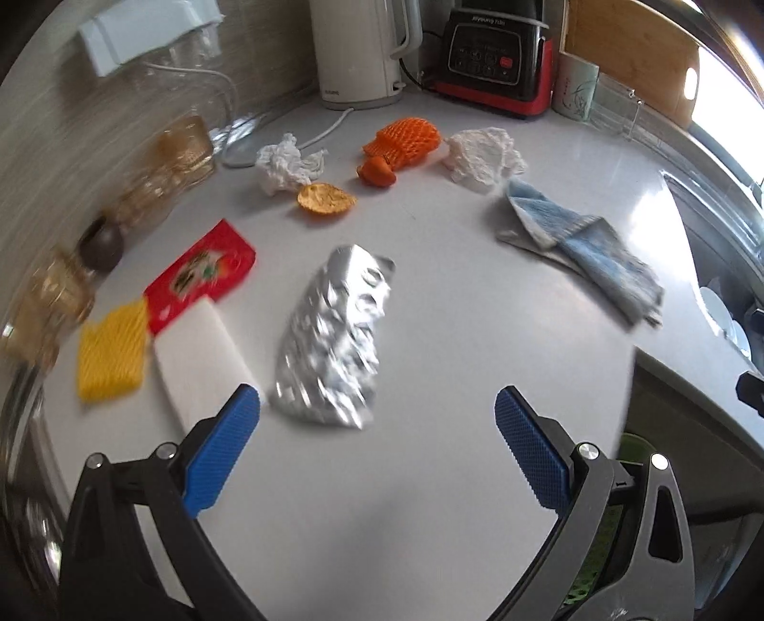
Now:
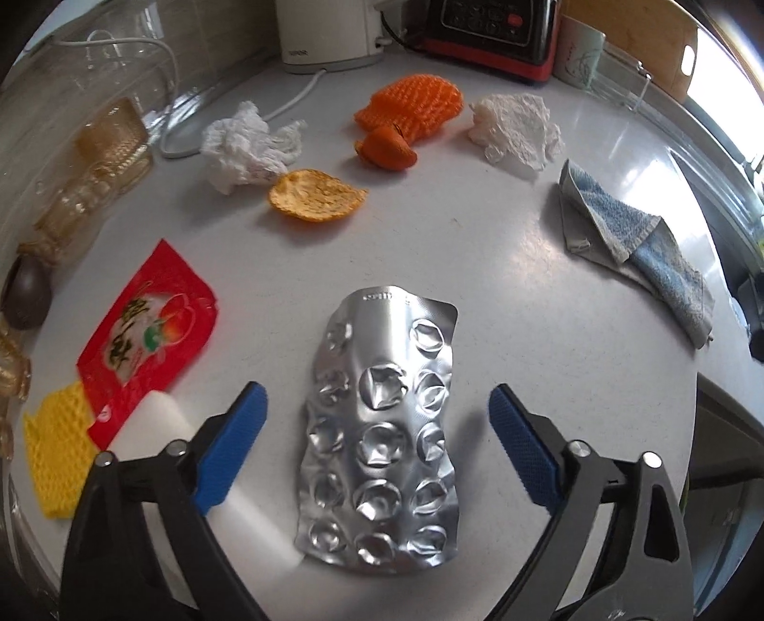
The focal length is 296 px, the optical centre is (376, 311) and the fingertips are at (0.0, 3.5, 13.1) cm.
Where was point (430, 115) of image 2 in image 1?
[412, 148]
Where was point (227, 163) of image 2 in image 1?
[272, 175]
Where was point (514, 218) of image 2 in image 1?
[461, 217]
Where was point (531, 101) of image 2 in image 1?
[495, 133]
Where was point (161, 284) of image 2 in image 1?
[220, 244]
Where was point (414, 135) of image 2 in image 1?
[400, 162]
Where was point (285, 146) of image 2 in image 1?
[312, 167]
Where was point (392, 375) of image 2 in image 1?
[343, 289]
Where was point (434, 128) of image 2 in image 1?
[416, 157]
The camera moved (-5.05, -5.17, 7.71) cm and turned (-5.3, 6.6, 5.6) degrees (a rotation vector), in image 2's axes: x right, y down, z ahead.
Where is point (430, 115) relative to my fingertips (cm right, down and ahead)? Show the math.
Match in image 1: (412, 148)
Lens distortion: too large to triangulate
Depth by eye ≈ 17.9 cm
Right of the camera ≈ 4.0 cm
Down from the camera ≈ -14.3 cm
Offset = (right, down, depth) - fingertips = (4.0, -14.3, 17.9) - (0.0, 3.5, 13.1) = (4.0, -17.8, 4.8) cm
Would closing now pinch that exact spot? no
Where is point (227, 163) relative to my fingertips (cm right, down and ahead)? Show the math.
Match in image 1: (272, 175)
Lens distortion: too large to triangulate
Depth by eye ≈ 14.7 cm
Right of the camera ≈ -9.1 cm
Down from the camera ≈ -9.0 cm
Offset = (right, down, depth) - fingertips = (-9.1, -9.0, 14.7) - (0.0, 3.5, 13.1) = (-9.1, -12.5, 1.6) cm
Would closing now pinch that exact spot? no
